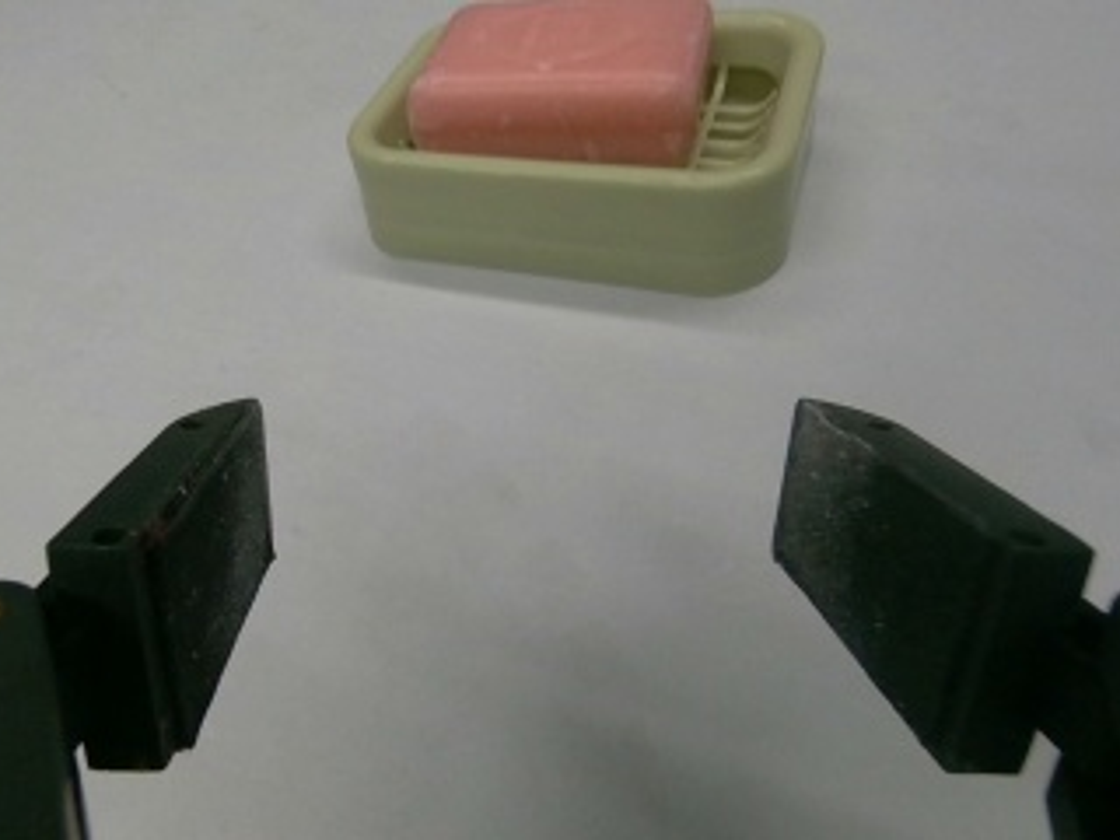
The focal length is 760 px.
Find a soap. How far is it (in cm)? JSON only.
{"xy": [565, 82], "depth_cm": 19.2}
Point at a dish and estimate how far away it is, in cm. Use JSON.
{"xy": [596, 211], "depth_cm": 19.0}
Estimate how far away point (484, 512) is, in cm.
17.0
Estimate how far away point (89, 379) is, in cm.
22.4
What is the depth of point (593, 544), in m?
0.160
